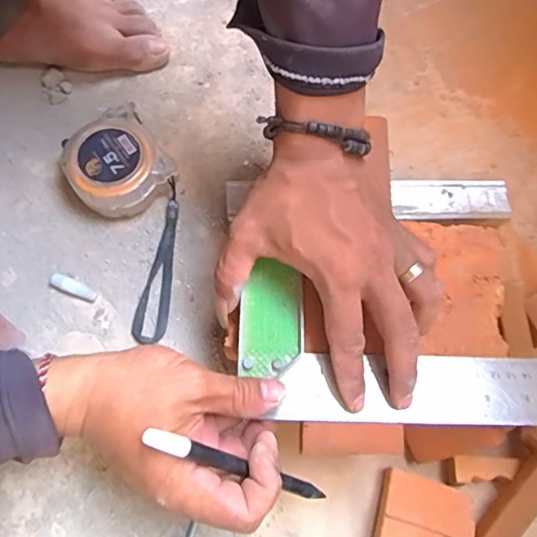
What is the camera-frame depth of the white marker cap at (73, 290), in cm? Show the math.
Edge pixels: (50, 277), (96, 298)
Physical span across the line of sight ≈ 3.9 cm
Span in pixels = √((96 - 50)² + (298 - 277)²) = 51 px
Focal length ≈ 510 px
Depth = focal length · physical span / span in pixels = 510 · 3.9 / 51 = 39.0 cm
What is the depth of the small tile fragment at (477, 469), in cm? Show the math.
Edge pixels: (443, 470), (517, 470)
Physical span across the line of sight ≈ 5.2 cm
Span in pixels = 517 - 443 = 74 px
Depth = focal length · physical span / span in pixels = 510 · 5.2 / 74 = 35.8 cm
